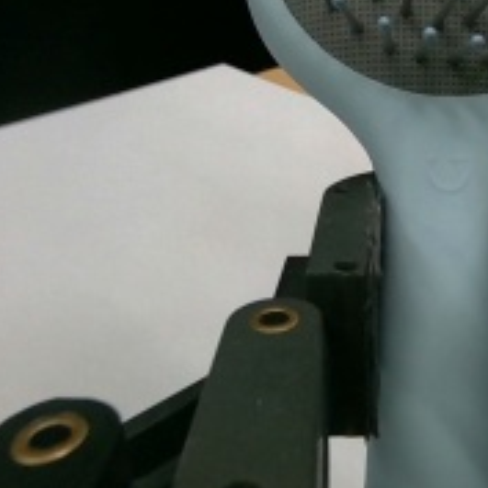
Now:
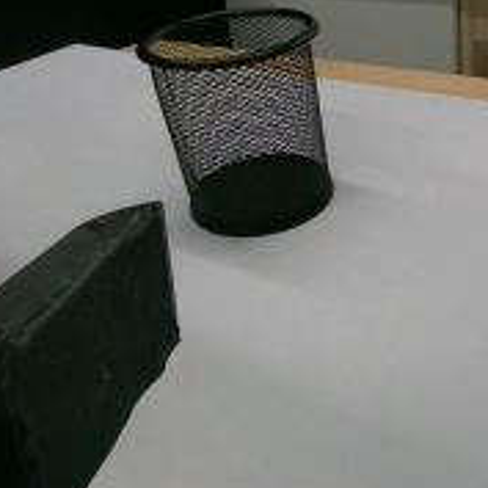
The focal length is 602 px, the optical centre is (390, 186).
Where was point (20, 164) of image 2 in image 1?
[185, 217]
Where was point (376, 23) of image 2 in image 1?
hidden
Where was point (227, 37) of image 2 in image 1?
hidden
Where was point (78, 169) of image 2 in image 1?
[246, 238]
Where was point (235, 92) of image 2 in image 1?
hidden
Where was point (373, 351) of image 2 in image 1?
out of view
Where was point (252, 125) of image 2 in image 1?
out of view
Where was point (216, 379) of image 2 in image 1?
out of view
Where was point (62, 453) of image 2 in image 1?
on the gripper
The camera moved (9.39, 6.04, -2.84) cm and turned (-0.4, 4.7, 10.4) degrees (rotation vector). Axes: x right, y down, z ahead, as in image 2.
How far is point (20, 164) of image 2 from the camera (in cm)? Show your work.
In image 1: (185, 217)
Lens distortion: small
With the camera's turn undone = (185, 217) rotated by (0.4, -4.7, -10.4) degrees = (138, 256)
Disparity in x = 138 - 20 = 118 px
Pixels from centre = 138 - 390 = -252 px
Depth = (focal length * move right - pixels from centre * move ahead) / disparity = (602 * 9.39 - (-252) * (-2.84)) / 118 = (5652.78 - 715.68) / 118 = 4937.1 / 118 = 41.8 cm
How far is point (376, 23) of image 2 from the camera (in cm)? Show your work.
In image 1: hidden, so can't triangulate
Depth by eye ~ 164.4 cm
